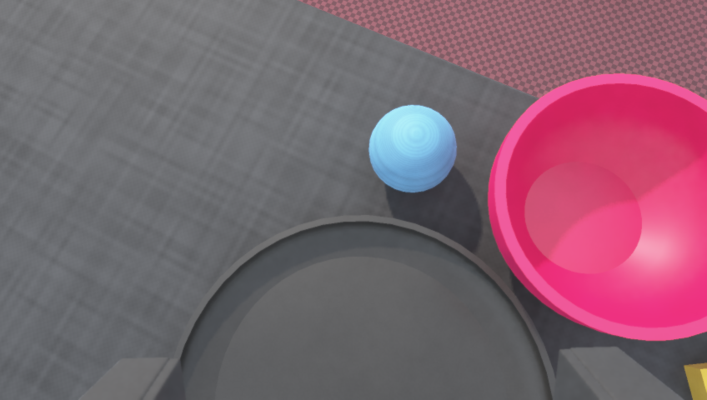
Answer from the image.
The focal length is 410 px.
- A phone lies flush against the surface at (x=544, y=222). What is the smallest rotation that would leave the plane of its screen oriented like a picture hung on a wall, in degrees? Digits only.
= 90
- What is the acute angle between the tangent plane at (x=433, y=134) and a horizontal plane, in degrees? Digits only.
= 22
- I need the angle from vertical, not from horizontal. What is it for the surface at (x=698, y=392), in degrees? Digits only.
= 0
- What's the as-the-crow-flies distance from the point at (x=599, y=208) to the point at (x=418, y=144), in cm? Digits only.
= 9.7
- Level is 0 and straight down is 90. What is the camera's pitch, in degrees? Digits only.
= 77
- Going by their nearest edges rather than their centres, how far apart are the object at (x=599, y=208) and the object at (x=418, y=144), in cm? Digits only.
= 1.7
